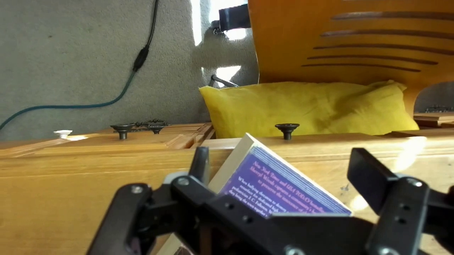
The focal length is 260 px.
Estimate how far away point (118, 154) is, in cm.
25.2
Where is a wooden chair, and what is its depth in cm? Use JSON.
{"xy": [354, 39], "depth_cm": 36.5}
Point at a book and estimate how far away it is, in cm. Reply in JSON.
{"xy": [270, 180], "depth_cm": 20.9}
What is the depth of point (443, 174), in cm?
24.3
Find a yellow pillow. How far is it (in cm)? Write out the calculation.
Position in the image: (308, 109)
Edge pixels: (208, 111), (404, 107)
Span in the image = √((404 - 208)² + (111 - 107)²) = 196 px
Physical span ≈ 38.6 cm
Distance from the camera = focal length × physical span / span in the image = 260 × 38.6 / 196 = 51.2 cm
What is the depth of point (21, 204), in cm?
24.4
